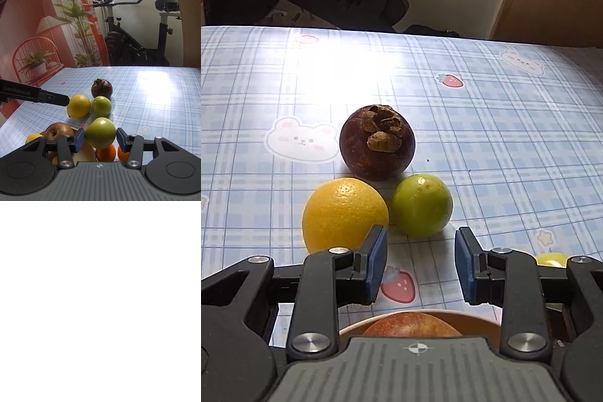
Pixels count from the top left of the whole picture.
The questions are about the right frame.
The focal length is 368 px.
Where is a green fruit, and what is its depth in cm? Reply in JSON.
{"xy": [421, 202], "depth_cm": 25.0}
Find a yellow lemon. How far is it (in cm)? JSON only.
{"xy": [342, 213], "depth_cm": 21.4}
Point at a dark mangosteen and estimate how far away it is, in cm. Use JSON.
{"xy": [377, 142], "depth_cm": 26.0}
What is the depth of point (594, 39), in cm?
60.8
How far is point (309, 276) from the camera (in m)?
0.085
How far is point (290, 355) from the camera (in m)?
0.056
